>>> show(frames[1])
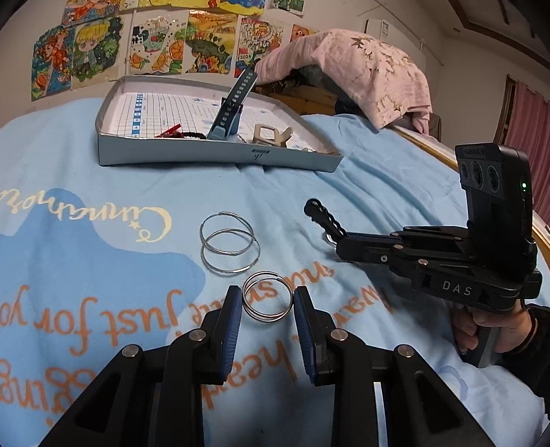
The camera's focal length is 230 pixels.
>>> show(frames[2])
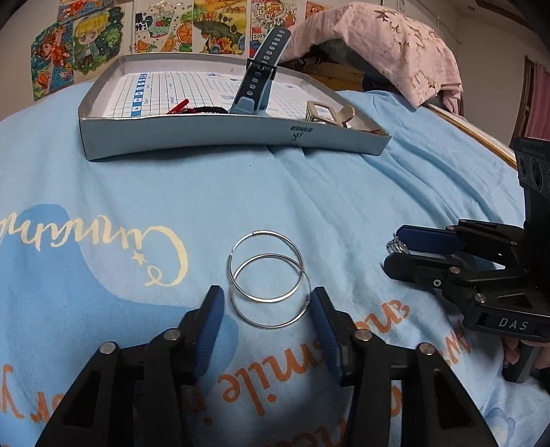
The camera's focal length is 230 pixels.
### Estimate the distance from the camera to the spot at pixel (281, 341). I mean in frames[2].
Roughly 9.2 centimeters

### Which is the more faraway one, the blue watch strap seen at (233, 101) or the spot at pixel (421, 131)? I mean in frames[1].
The spot at pixel (421, 131)

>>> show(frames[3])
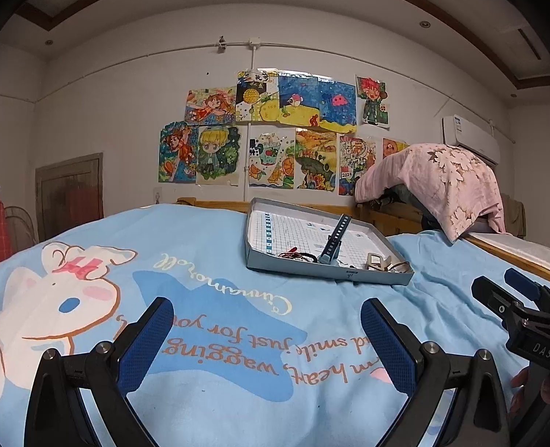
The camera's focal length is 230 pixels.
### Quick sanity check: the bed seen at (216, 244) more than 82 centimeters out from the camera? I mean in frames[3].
No

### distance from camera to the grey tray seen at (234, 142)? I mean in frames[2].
Roughly 17.8 centimeters

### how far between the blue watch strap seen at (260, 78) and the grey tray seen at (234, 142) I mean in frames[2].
Roughly 5.9 centimeters

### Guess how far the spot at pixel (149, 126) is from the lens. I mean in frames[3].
Roughly 116.1 centimeters

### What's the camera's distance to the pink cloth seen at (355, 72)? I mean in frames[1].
Roughly 54.0 centimeters

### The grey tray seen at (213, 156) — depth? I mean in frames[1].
Roughly 23.6 centimeters

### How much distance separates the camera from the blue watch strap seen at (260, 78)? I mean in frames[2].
Roughly 15.2 centimeters

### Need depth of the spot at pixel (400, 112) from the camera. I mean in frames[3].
Roughly 126.9 centimeters

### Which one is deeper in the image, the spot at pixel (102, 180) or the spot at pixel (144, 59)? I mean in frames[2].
The spot at pixel (144, 59)

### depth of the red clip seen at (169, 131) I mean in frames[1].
Roughly 24.3 centimeters

